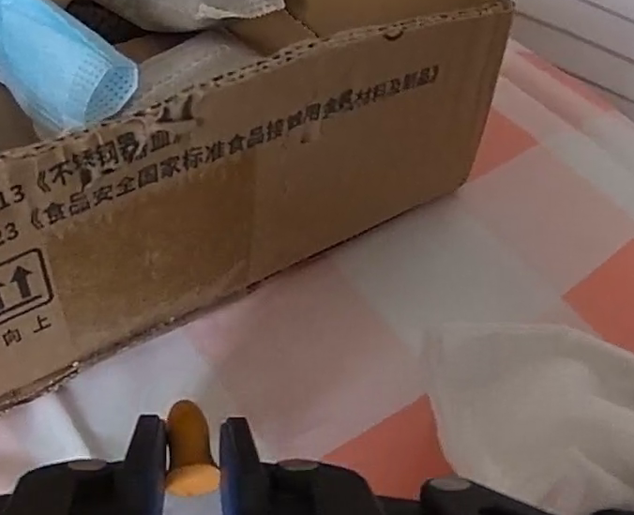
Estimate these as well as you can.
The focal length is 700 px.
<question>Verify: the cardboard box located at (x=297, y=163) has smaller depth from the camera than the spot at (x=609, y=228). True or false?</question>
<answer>True</answer>
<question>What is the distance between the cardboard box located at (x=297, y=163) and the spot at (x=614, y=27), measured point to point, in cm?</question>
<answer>29.7</answer>
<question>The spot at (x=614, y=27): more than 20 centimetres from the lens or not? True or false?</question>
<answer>True</answer>
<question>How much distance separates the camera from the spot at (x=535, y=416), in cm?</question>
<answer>17.1</answer>
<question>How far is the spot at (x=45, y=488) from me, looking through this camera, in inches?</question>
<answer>3.5</answer>
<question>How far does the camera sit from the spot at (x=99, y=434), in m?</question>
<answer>0.174</answer>
